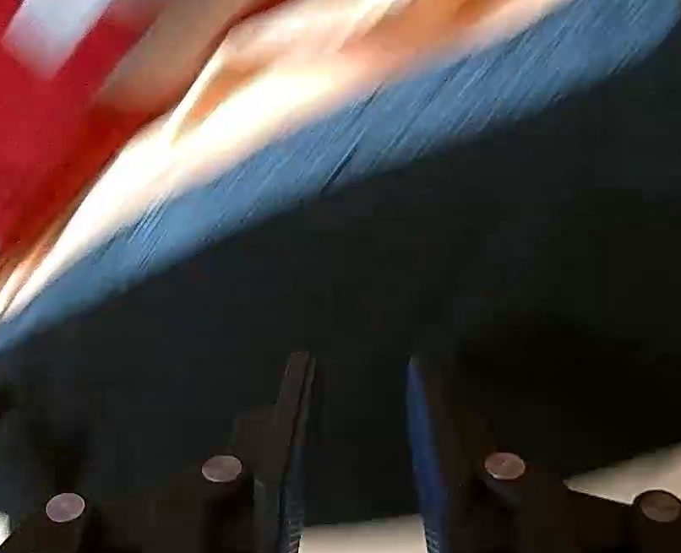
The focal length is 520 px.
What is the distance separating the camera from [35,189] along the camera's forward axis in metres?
0.308

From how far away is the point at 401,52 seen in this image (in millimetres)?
198

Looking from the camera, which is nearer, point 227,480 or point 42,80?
point 227,480

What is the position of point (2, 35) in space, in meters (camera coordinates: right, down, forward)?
(-0.159, -0.108, 0.184)

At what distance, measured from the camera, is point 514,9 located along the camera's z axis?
168mm

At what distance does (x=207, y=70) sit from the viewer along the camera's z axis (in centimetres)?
23.0

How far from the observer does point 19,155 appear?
269 millimetres

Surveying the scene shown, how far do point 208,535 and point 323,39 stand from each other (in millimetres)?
193

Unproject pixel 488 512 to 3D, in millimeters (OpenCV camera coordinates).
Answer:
(23, 37, 73)

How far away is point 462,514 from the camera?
0.241 feet

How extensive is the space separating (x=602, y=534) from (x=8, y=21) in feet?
0.883

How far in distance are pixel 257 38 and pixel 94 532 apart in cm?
20.0

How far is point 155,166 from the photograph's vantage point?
0.925 feet

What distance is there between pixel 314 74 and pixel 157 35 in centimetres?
7.5

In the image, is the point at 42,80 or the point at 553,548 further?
the point at 42,80

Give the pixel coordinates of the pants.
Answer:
(584, 237)

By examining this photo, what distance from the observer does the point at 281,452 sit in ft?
0.293
